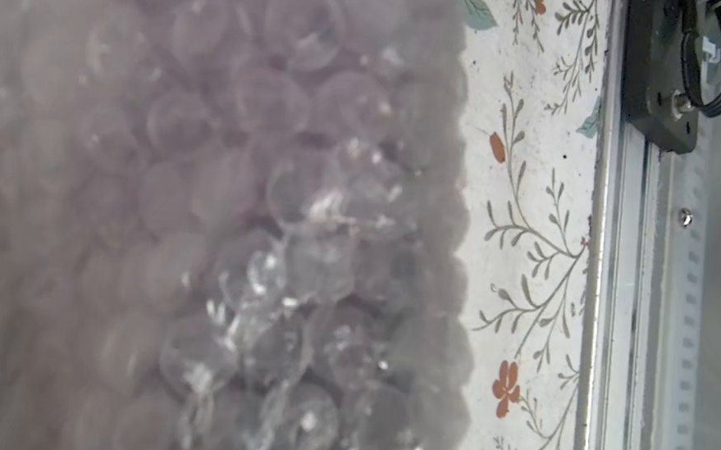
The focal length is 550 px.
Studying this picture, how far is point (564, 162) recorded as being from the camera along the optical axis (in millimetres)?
226

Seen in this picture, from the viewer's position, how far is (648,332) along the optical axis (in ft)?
0.887

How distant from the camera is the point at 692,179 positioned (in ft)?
1.024

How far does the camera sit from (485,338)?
0.600 ft

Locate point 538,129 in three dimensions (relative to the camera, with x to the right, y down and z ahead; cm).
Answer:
(6.0, -3.0, 21.4)

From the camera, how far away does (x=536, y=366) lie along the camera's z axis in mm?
205

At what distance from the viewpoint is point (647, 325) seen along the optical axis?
0.270 metres

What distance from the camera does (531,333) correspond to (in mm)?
204

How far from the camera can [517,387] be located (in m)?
0.196

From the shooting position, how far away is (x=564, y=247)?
0.732ft

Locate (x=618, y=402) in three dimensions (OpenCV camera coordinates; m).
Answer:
(0.108, 0.073, 0.249)

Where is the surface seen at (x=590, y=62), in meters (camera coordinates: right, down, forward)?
(0.088, -0.058, 0.243)
